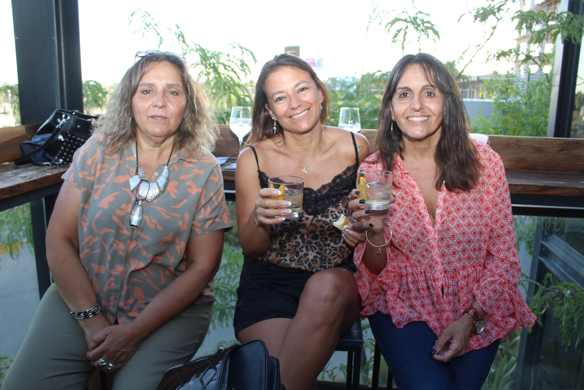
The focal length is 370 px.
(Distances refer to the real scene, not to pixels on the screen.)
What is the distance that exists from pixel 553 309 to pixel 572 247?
0.45 meters

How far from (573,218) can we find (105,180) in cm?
298

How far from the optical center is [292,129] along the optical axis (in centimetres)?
200

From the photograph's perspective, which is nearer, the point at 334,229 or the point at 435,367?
the point at 435,367

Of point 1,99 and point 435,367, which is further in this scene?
point 1,99

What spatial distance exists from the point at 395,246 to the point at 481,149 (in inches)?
24.2

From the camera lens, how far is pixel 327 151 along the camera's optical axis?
6.86ft

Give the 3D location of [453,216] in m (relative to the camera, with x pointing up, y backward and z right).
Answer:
(-0.09, -1.65, 0.72)

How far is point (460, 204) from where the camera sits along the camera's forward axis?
1652 mm

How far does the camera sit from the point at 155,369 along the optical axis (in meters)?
1.55

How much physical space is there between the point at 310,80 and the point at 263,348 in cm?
139

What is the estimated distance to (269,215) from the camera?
4.92ft

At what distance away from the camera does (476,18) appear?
9.23 feet

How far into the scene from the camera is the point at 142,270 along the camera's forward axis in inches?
68.4

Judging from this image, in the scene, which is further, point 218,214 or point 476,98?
point 476,98

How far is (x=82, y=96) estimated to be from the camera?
10.3ft

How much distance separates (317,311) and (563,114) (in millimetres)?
2724

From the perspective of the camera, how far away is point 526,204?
7.18 feet

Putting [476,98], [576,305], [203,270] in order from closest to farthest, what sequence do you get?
[203,270] → [576,305] → [476,98]

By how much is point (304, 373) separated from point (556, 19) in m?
3.05

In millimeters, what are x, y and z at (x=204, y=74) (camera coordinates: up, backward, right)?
(1002, -3078, -728)

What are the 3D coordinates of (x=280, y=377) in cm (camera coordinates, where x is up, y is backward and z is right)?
(-58, -119, -4)

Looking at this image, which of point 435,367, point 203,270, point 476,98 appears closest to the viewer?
point 435,367
